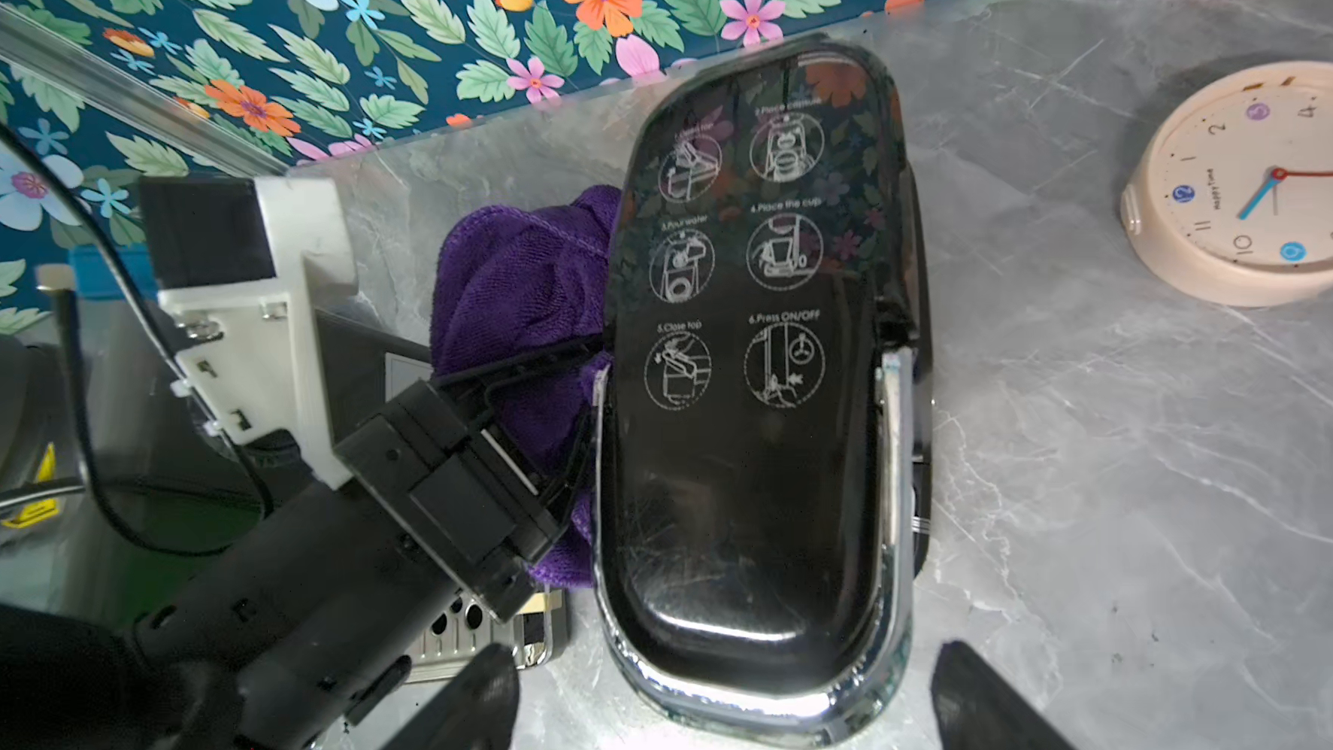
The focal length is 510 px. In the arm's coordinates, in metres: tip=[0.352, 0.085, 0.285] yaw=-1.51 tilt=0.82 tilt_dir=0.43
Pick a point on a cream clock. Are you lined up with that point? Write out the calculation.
Cream clock: pixel (1278, 179)
Spot straight below the gripper: (765, 641)
Gap right in the picture ≈ 0.242 m
Gap up in the picture ≈ 0.206 m
Picture right, in the arm's axes = (cos(yaw), sin(yaw)) = (cos(-1.51), sin(-1.51)) = (0.061, -0.998)
Picture up, in the arm's axes = (-sin(yaw), cos(yaw)) = (0.998, 0.061)
Move = gap right × picture right + gap up × picture up = 0.242 × (0.061, -0.998) + 0.206 × (0.998, 0.061) = (0.220, -0.229) m
Goal = tip + move = (0.352, 0.085) + (0.220, -0.229) = (0.572, -0.144) m
Distance to move = √(0.220² + (-0.229)²) = 0.318 m
Lined up (within 0.02 m)? 0.318 ≥ 0.02, so no
